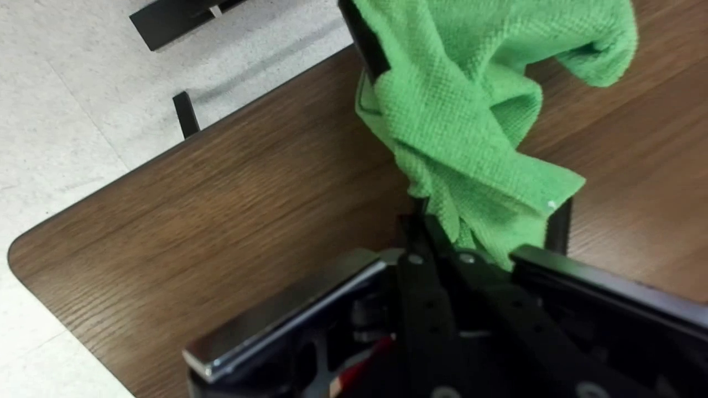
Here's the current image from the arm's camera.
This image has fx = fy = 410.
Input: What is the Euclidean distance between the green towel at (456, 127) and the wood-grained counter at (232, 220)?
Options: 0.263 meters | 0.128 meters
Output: 0.128 meters
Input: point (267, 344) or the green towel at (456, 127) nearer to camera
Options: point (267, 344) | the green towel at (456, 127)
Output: point (267, 344)
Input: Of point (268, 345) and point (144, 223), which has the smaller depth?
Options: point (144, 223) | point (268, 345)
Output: point (268, 345)
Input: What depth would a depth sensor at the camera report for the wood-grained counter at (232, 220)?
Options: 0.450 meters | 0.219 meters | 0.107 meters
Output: 0.219 meters
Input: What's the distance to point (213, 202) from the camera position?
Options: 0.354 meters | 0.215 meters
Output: 0.215 meters
